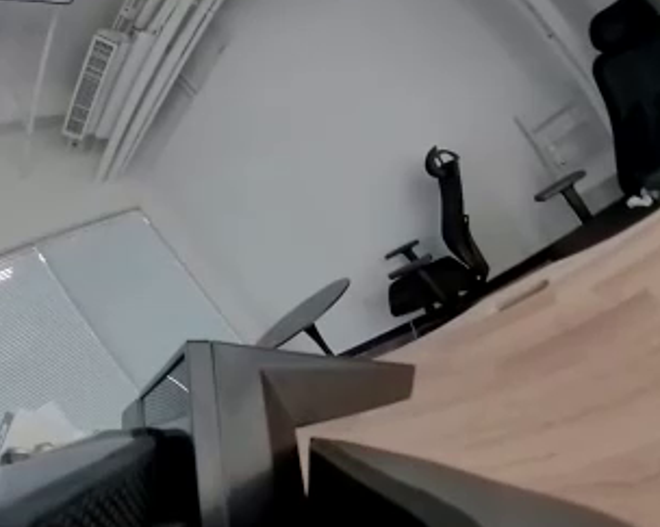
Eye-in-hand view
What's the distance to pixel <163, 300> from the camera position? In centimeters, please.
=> Around 250.7 cm
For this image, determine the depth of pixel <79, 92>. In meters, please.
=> Around 1.764 m
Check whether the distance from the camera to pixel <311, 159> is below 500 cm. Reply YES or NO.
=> YES
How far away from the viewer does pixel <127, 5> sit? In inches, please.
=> Around 67.0 in
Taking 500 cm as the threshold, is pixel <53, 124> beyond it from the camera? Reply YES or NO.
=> NO
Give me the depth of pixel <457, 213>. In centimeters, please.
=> Around 184.1 cm
